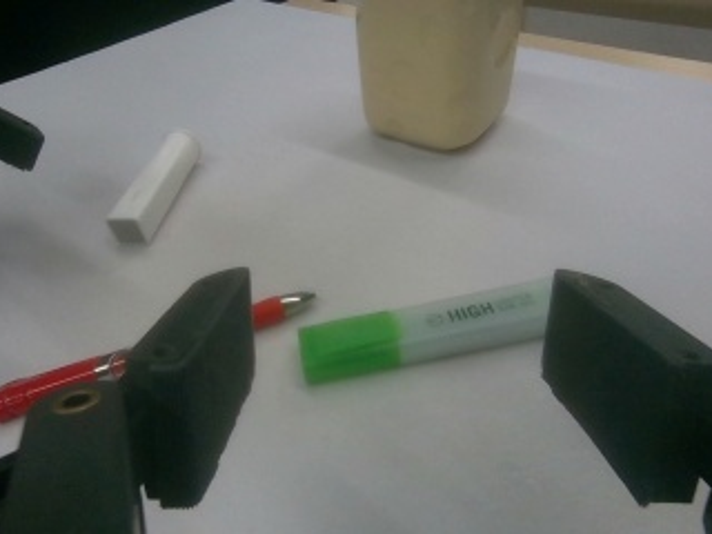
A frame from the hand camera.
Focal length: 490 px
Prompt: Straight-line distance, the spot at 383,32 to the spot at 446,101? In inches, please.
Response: 2 inches.

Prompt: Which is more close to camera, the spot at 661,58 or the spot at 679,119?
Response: The spot at 679,119.

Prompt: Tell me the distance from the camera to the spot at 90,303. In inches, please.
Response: 9 inches.

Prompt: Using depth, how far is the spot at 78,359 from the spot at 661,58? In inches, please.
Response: 21 inches.

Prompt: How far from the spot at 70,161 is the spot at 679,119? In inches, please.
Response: 17 inches.

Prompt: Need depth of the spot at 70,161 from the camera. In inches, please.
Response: 14 inches.

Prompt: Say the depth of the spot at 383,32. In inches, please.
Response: 11 inches.

